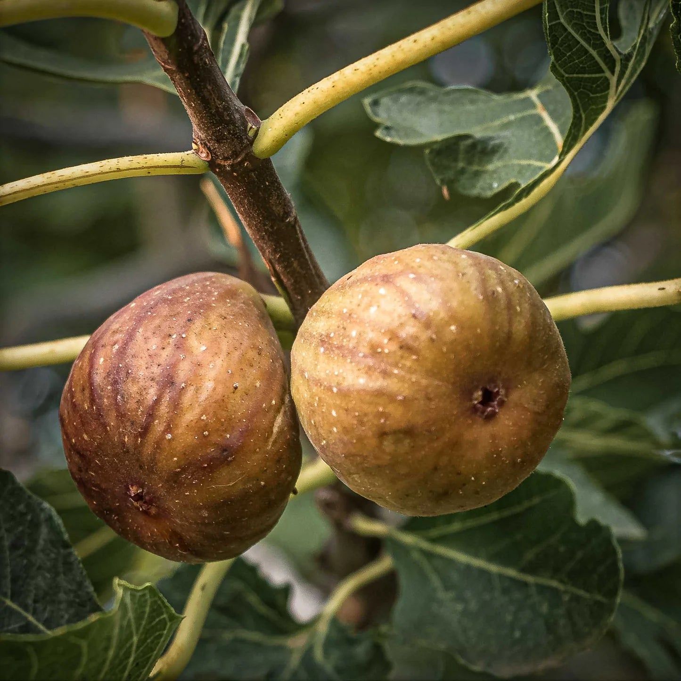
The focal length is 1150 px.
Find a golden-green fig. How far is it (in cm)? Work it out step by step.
Location: (184, 419)
Endpoints: (182, 276), (186, 560)
Size in pixels = √((186 − 182)² + (560 − 276)²) = 284 px
Real size ≈ 4.7 cm
Depth = focal length × real size ÷ size in pixels = 1150 × 4.7 ÷ 284 = 19.0 cm
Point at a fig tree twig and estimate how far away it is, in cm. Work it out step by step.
Location: (234, 237)
Endpoints: (203, 178), (261, 290)
Size in pixels = √((261 − 203)² + (290 − 178)²) = 126 px
Real size ≈ 2.9 cm
Depth = focal length × real size ÷ size in pixels = 1150 × 2.9 ÷ 126 = 26.5 cm
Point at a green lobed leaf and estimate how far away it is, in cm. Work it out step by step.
Location: (477, 131)
Endpoints: (368, 114), (562, 139)
Size in pixels = √((562 − 368)² + (139 − 114)²) = 196 px
Real size ≈ 4.2 cm
Depth = focal length × real size ÷ size in pixels = 1150 × 4.2 ÷ 196 = 24.6 cm
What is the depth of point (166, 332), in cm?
19.0
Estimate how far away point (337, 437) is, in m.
0.181
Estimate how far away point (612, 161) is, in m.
0.326
